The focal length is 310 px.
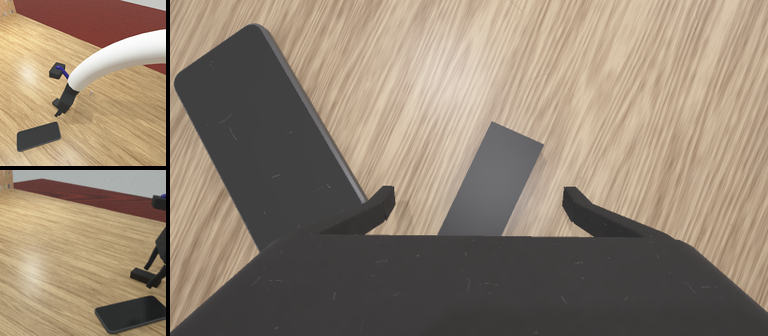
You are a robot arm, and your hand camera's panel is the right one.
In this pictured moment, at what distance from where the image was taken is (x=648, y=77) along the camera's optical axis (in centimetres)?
18.5

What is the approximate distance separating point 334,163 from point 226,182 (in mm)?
72

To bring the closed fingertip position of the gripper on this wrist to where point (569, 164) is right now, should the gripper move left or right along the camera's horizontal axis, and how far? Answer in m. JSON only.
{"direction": "right", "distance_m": 0.054}

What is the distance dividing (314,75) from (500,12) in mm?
128

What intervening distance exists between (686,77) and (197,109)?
30.6 cm

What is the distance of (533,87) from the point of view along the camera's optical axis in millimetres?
191

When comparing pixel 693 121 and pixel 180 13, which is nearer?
pixel 693 121

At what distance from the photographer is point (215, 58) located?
207mm

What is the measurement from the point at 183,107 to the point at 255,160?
2.63 inches

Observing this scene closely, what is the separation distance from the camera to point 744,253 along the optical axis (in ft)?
0.56

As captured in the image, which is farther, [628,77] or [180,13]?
[180,13]

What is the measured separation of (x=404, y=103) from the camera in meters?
0.20

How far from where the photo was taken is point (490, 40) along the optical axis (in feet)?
0.65

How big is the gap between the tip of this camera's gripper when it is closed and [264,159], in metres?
0.14

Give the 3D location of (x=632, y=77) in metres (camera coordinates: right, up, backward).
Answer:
(0.097, 0.054, -0.186)

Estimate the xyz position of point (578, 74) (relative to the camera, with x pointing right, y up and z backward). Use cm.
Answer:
(6.6, 5.7, -18.9)

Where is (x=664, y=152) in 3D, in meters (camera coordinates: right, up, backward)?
(0.113, 0.009, -0.180)

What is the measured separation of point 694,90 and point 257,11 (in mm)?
286

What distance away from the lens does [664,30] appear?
0.19 meters

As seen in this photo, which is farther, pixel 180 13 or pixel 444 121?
pixel 180 13

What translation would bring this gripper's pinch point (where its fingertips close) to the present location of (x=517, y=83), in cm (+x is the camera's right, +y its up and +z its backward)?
(2.4, 6.8, -1.6)

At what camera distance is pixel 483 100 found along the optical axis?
19.4 centimetres

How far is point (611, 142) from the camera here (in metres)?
0.18
